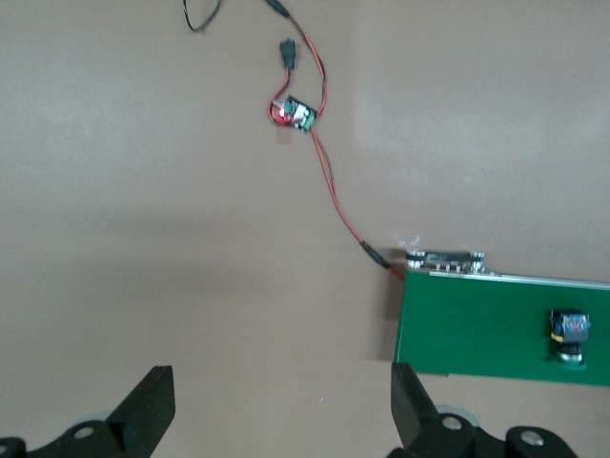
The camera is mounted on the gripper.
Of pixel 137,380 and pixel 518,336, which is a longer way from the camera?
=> pixel 137,380
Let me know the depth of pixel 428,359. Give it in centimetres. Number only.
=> 53.2
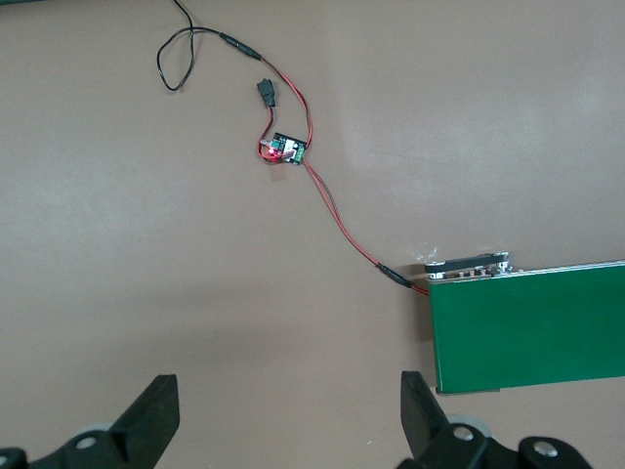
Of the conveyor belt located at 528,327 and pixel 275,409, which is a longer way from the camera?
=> pixel 275,409
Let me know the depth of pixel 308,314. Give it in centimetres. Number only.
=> 57.1
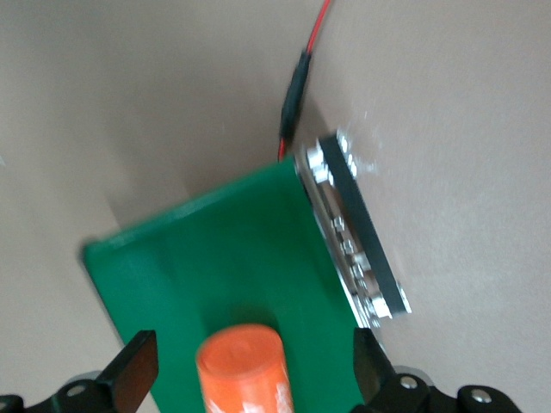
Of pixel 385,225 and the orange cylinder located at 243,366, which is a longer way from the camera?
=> pixel 385,225
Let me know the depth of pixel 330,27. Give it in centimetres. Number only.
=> 21.7
